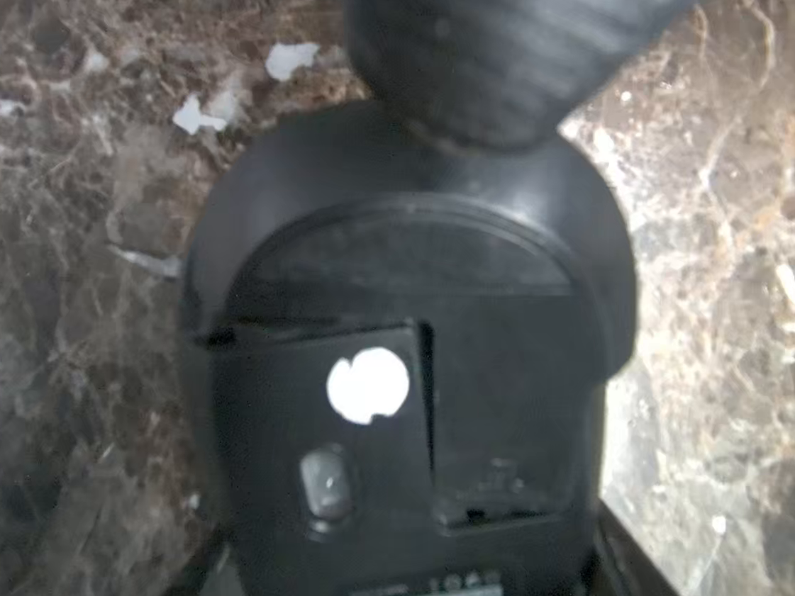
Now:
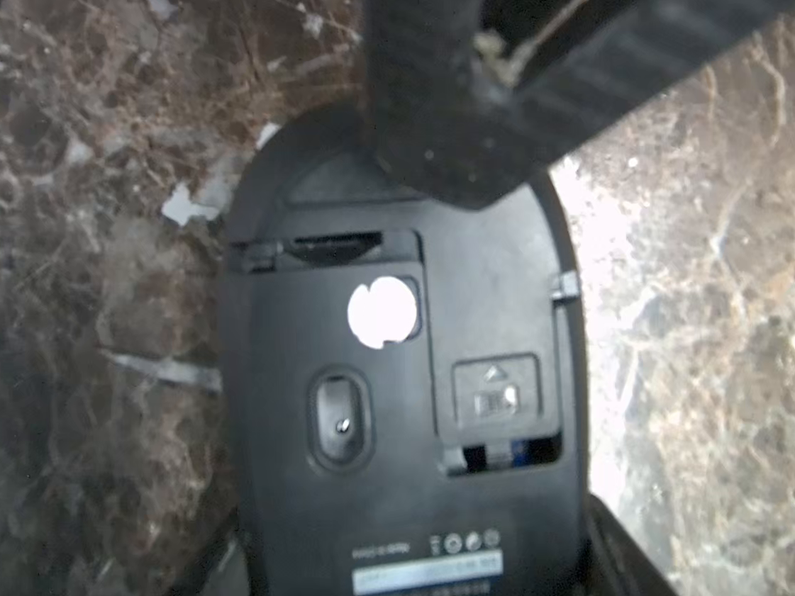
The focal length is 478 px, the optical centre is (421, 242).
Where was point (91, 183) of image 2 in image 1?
[106, 91]
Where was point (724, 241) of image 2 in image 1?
[713, 173]
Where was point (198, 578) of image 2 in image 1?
on the gripper
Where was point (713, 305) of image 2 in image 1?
[701, 233]
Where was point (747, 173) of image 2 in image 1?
[736, 111]
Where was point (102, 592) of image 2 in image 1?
[102, 474]
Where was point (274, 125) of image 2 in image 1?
[282, 46]
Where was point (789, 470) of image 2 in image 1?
[773, 394]
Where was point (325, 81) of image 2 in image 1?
[333, 7]
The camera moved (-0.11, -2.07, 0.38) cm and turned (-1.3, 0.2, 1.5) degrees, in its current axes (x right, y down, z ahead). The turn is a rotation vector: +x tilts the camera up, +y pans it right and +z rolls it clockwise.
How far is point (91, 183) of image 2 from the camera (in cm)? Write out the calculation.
Match in image 1: (106, 91)
Lens distortion: small, but non-square pixels can throw off triangulation
Depth by eye ≈ 10.3 cm
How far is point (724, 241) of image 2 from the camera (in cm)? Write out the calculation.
Match in image 1: (713, 173)
Lens distortion: small
Without the rotation = (713, 173) rotated by (1.3, -0.2, -1.5) degrees = (710, 154)
Shift in y = 154 - 241 = -87 px
Pixels from centre = 154 - 242 = -88 px
Depth = (focal length · move down - pixels from centre · move ahead) / shift = (478 · (-2.07) - (-88) · 0.38) / (-87) = (-989.46 - (-33.44)) / (-87) = -956.02 / (-87) = 11.0 cm
